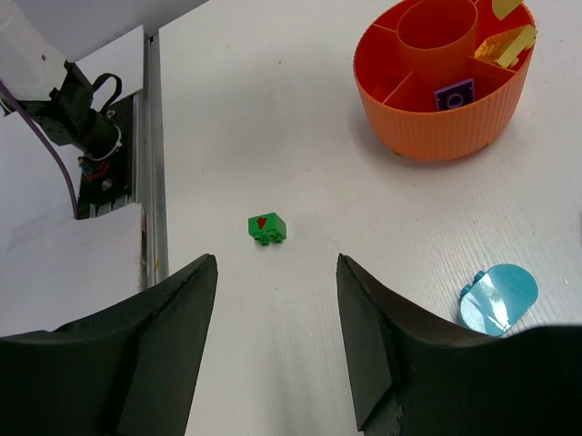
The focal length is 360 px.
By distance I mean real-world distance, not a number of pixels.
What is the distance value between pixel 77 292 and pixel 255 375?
0.291m

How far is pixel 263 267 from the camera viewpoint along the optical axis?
1.296ft

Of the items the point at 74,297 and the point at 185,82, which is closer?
the point at 74,297

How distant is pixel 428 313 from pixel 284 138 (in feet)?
1.295

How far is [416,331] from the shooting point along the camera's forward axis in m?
0.073

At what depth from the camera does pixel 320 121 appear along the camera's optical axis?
44.9 centimetres

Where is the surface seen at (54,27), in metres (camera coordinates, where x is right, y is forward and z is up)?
(-0.463, 0.687, 0.382)

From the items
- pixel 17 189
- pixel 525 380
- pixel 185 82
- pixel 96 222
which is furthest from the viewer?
pixel 17 189

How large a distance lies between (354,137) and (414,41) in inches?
4.84

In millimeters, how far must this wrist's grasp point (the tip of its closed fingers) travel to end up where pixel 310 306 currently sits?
220

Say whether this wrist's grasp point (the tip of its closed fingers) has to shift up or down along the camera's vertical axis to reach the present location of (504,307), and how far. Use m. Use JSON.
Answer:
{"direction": "down", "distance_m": 0.048}

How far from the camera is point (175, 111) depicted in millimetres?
566

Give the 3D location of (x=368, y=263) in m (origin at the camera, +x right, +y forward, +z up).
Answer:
(0.077, 0.354, -0.040)

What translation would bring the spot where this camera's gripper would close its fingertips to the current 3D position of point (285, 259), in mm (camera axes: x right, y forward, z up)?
(0, 239, -23)

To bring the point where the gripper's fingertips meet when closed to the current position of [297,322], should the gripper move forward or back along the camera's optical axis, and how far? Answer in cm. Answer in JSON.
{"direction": "forward", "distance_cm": 20.7}

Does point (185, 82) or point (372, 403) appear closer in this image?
point (372, 403)

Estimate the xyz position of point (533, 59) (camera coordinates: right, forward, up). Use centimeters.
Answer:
(25.8, 37.6, 17.5)

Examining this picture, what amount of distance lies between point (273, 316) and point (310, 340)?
0.047 meters

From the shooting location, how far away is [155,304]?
0.298 ft

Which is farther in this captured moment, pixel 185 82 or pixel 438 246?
pixel 185 82

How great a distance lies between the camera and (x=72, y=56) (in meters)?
0.740

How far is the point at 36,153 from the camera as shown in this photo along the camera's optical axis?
26.09 inches

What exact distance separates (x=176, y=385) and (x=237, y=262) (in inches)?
12.24

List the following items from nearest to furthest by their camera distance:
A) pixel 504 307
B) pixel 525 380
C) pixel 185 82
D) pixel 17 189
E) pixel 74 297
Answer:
pixel 525 380, pixel 504 307, pixel 74 297, pixel 185 82, pixel 17 189

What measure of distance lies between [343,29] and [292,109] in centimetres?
14.4

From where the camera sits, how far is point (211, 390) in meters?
0.360

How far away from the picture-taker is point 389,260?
0.347 m
